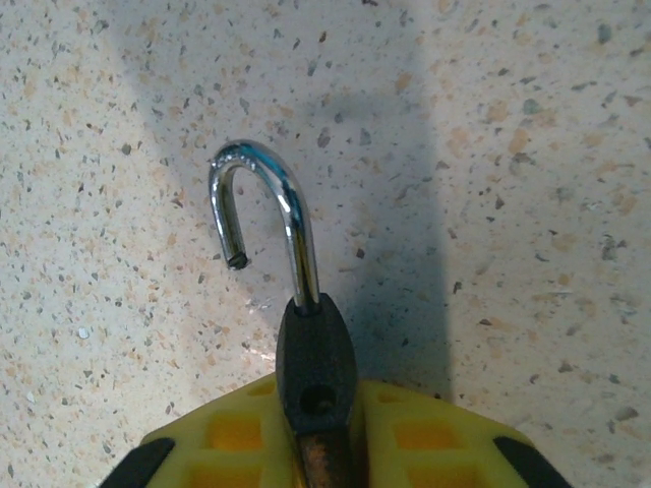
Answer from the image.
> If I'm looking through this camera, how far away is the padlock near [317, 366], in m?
About 0.069 m
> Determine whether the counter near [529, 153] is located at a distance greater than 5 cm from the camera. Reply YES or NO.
YES
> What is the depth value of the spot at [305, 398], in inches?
About 2.6 in
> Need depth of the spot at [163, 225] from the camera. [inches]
About 4.4 in
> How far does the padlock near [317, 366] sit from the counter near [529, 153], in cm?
About 5.6 cm
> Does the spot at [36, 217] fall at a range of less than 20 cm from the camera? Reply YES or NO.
YES
